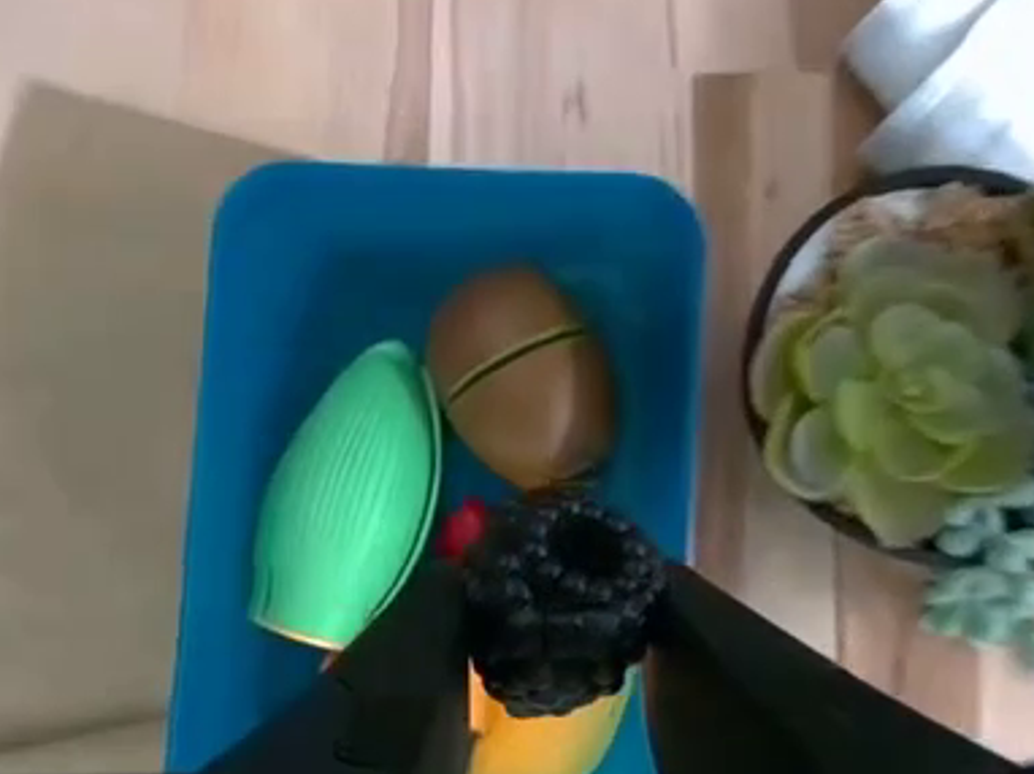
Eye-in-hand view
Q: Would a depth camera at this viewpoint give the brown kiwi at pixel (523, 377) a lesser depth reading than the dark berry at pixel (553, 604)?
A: No.
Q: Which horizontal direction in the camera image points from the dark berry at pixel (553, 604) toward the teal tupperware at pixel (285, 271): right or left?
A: Left.
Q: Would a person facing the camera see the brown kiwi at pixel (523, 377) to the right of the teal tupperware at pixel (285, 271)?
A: No.
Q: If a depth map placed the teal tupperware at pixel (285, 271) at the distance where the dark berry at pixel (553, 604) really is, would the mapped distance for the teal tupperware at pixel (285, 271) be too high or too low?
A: Too low.
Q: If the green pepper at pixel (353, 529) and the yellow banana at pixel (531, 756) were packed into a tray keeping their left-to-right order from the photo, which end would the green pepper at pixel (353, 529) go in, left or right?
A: Left.
